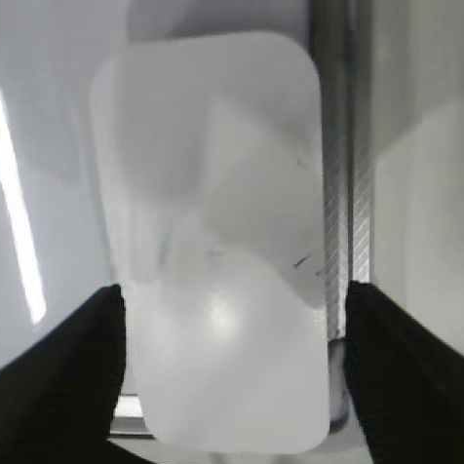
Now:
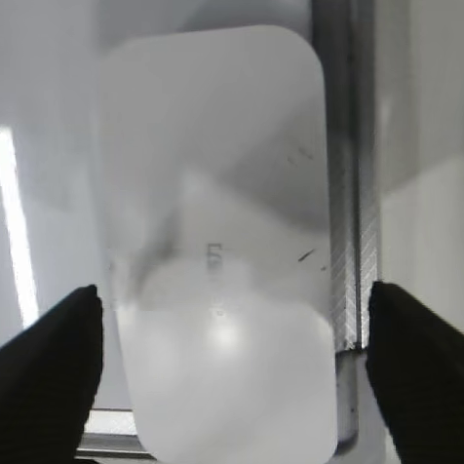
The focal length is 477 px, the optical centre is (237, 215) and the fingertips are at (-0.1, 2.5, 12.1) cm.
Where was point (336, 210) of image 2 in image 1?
[330, 209]
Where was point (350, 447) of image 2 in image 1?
[342, 426]
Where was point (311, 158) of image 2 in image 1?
[306, 167]
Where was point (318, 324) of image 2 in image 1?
[311, 316]
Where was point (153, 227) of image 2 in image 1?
[157, 224]
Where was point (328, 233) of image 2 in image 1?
[322, 241]
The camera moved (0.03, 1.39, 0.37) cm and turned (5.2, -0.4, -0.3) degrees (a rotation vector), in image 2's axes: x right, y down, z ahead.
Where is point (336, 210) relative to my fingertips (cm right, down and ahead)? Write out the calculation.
Match in image 1: (330, 209)
Lens distortion: small
Without the rotation = (330, 209) rotated by (-5.2, 0.4, 0.3) degrees = (334, 253)
Shift in y = 253 - 210 = 43 px
Pixels from centre = 253 - 215 = 38 px
Depth = (focal length × move down - pixels from centre × move ahead) / shift = (477 × 1.39 - 38 × 0.37) / 43 = (663.03 - 14.06) / 43 = 648.97 / 43 = 15.1 cm
Right of the camera = (x - centre x) × depth / focal length = (336 - 237) × 15.1 / 477 = 3.1 cm
Down from the camera = (y - centre y) × depth / focal length = (210 - 215) × 15.1 / 477 = -0.2 cm
From the fingertips = (right, down, depth) - fingertips = (3.1, -0.2, 15.1) - (-0.1, 2.5, 12.1) = (3.2, -2.7, 3.0) cm
Between the fingers? no
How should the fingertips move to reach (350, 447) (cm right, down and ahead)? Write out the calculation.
Match in image 1: (342, 426)
Lens distortion: small
Without the rotation = (342, 426) rotated by (-5.2, 0.4, 0.3) degrees = (349, 481)
Shift in y = 481 - 447 = 34 px
Pixels from centre = 481 - 215 = 266 px
Depth = (focal length × move down - pixels from centre × move ahead) / shift = (477 × 1.39 - 266 × 0.37) / 34 = (663.03 - 98.42) / 34 = 564.61 / 34 = 16.6 cm
Right of the camera = (x - centre x) × depth / focal length = (350 - 237) × 16.6 / 477 = 3.9 cm
Down from the camera = (y - centre y) × depth / focal length = (447 - 215) × 16.6 / 477 = 8.1 cm
From the fingertips = (right, down, depth) - fingertips = (3.9, 8.1, 16.6) - (-0.1, 2.5, 12.1) = (4.0, 5.6, 4.5) cm
Between the fingers? no
